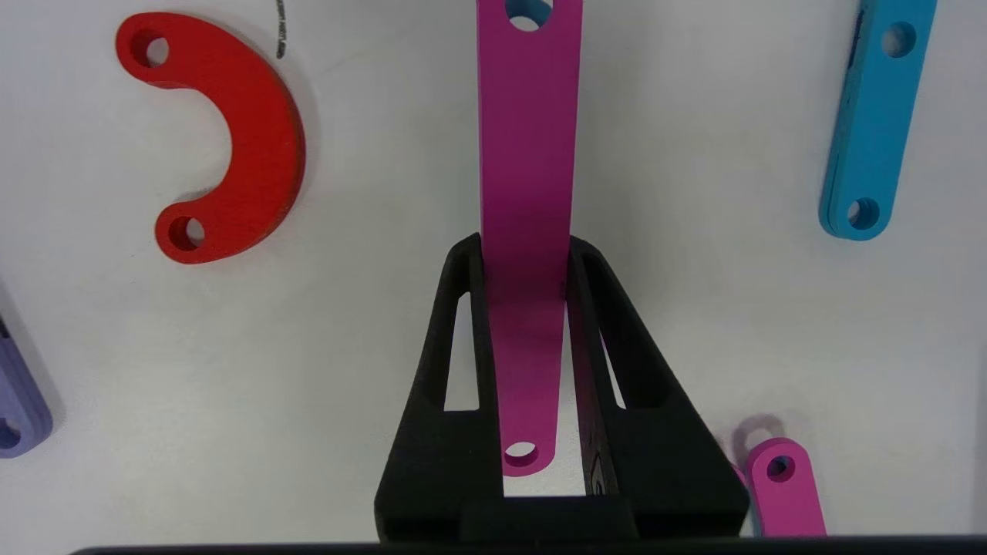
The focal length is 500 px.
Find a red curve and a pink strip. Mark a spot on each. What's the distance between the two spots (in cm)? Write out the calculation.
Red curve: pixel (244, 146), depth ≈ 14.1 cm
Pink strip: pixel (529, 146), depth ≈ 10.6 cm
Gap across the image ≈ 7.9 cm
Depth gap = 14.1 - 10.6 = 3.5 cm
Total distance = √(gap across the image² + depth gap²) = √(7.9² + 3.5²) = 8.6 cm
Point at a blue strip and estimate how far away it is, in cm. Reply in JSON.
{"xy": [880, 124], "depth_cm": 15.0}
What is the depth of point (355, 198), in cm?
15.2
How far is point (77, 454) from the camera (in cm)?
16.1
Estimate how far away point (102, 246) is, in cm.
15.1
